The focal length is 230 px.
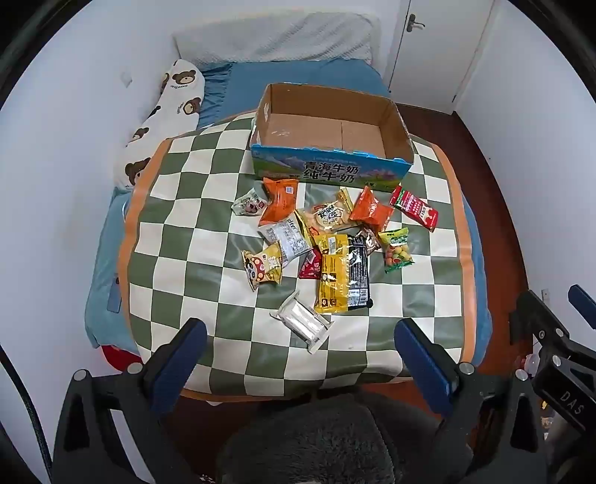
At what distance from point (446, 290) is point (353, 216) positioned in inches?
9.47

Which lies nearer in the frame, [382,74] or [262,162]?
[262,162]

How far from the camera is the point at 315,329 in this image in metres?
0.355

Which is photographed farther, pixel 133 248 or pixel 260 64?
pixel 260 64

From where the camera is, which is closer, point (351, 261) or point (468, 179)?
point (351, 261)

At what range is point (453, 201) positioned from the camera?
17.09 inches

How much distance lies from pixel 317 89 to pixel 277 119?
0.123m

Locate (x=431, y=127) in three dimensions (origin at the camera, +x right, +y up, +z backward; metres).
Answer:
(1.172, 1.113, -1.581)

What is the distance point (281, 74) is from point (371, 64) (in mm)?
752

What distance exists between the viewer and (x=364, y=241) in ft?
1.306

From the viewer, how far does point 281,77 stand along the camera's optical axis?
1117mm

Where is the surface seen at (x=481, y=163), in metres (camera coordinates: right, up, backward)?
(1.645, 0.808, -1.473)

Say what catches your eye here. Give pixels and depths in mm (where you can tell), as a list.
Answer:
- clear packet (303, 324)
- empty milk carton (391, 115): 440 mm

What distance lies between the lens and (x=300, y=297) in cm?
38.4

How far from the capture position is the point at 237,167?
0.422m

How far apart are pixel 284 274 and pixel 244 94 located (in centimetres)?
120.7

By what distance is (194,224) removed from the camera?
39.3 cm

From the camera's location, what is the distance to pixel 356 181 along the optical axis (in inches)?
15.70
